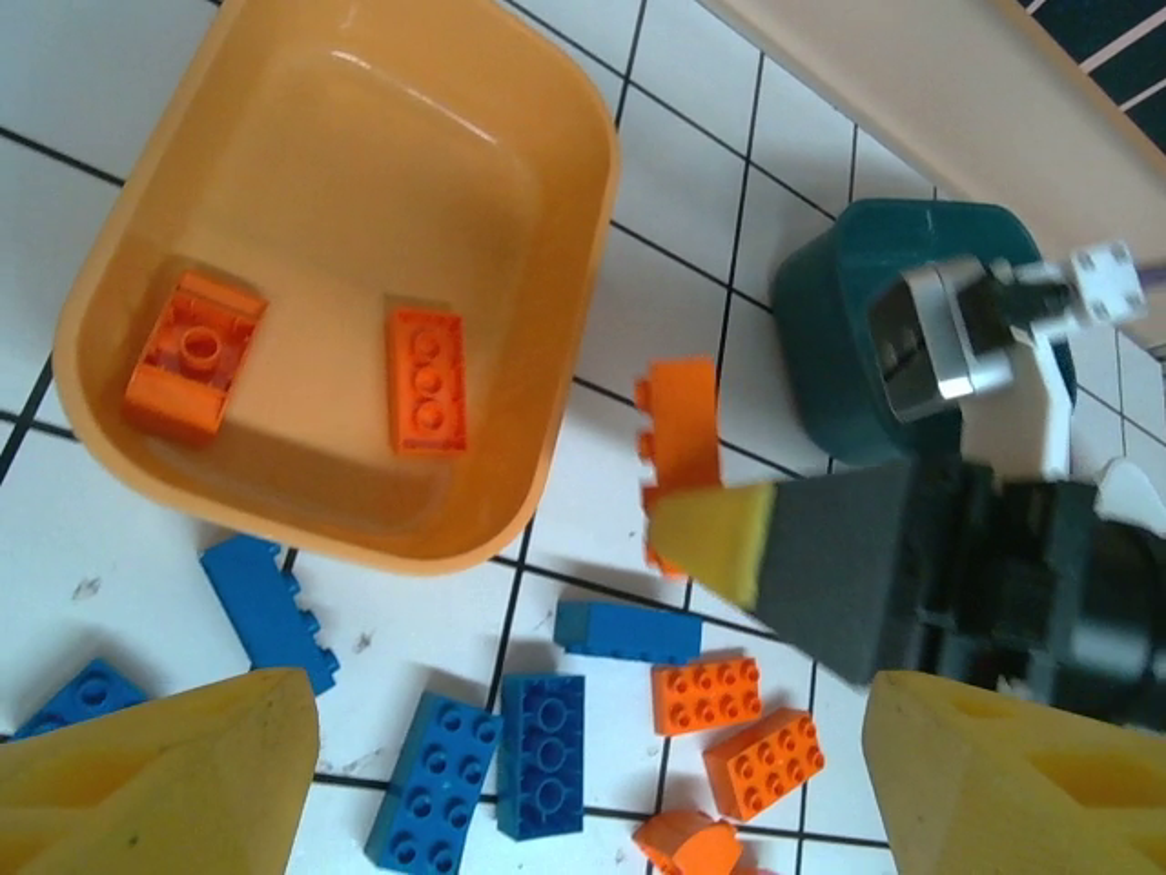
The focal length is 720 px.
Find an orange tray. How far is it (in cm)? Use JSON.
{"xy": [328, 185], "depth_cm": 32.1}
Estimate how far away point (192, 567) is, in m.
0.267
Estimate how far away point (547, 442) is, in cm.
28.1
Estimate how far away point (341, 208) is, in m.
0.322
